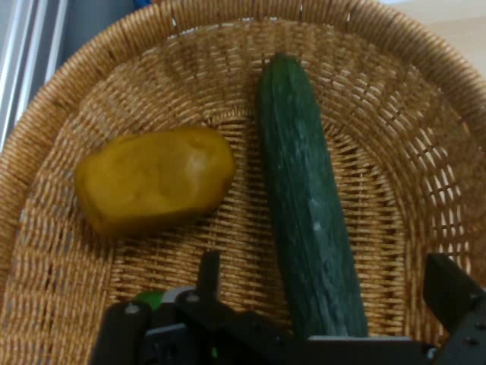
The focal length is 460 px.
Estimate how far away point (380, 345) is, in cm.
10.6
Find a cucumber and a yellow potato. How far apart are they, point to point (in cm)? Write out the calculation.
Cucumber: at (304, 191), depth ≈ 23.3 cm
Yellow potato: at (156, 178), depth ≈ 24.6 cm
Offset across the image ≈ 7.7 cm
Depth offset = 24.6 - 23.3 = 1.3 cm
Distance = √(offset across the image² + depth offset²) = √(7.7² + 1.3²) = 7.8 cm
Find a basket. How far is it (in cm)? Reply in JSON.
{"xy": [380, 92], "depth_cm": 25.6}
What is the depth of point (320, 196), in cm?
23.2
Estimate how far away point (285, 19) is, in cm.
25.5
